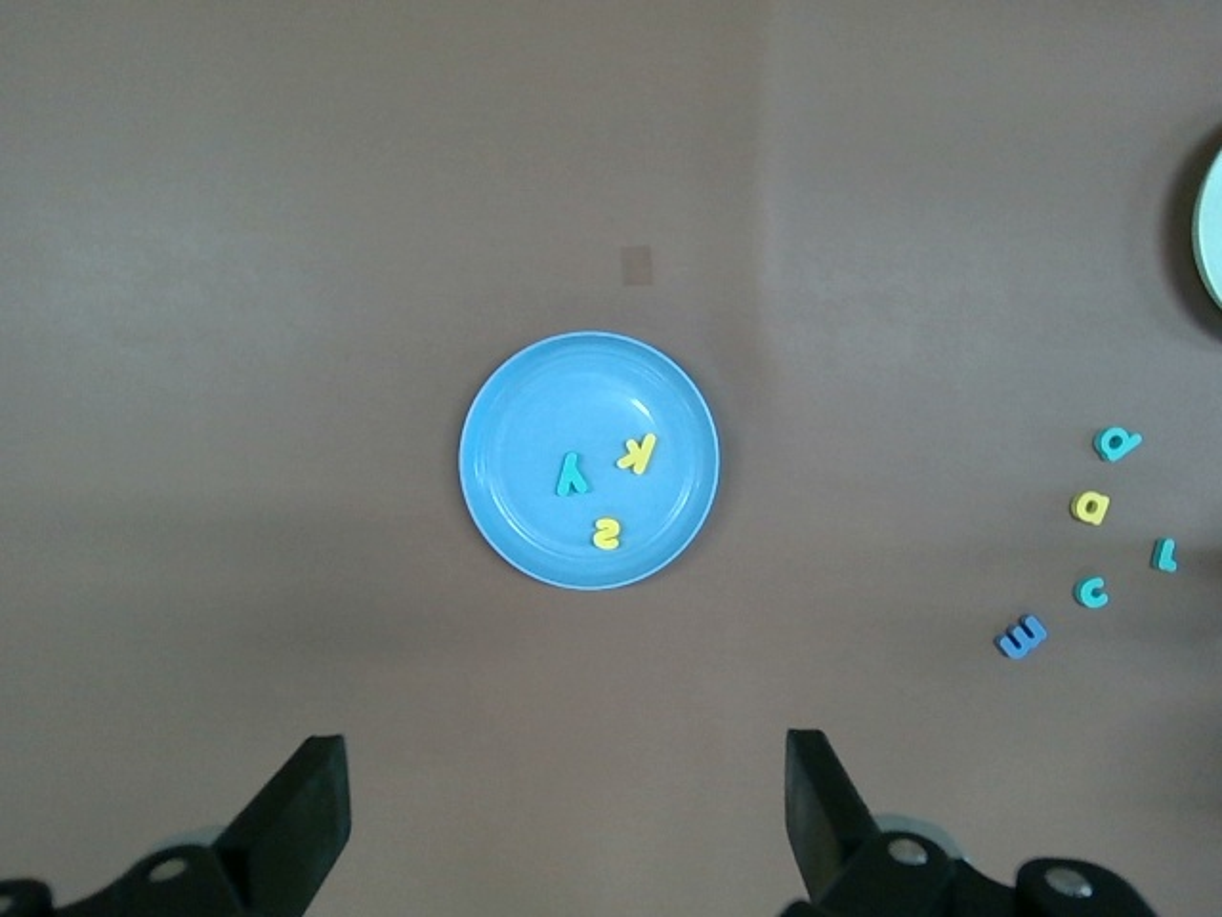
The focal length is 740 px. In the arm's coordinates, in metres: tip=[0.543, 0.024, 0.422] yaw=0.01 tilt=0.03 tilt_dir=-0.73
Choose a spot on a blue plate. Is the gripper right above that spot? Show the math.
Blue plate: pixel (583, 507)
Where the gripper would land: (591, 486)
Offset right in the image ≈ -0.007 m
Offset up in the image ≈ -0.016 m
Image right, in the arm's axes = (cos(yaw), sin(yaw)) = (cos(0.01), sin(0.01)) = (1.000, 0.010)
Image up, in the arm's axes = (-sin(yaw), cos(yaw)) = (-0.010, 1.000)
Move = offset right · image right + offset up · image up = -0.007 · (1.000, 0.010) + (-0.016) · (-0.010, 1.000) = (-0.007, -0.016) m
Goal = tip + move = (0.543, 0.024) + (-0.007, -0.016) = (0.536, 0.008) m
Distance to move = √((-0.007)² + (-0.016)²) = 0.017 m
Lined up (within 0.02 m)? 0.017 < 0.02, so yes
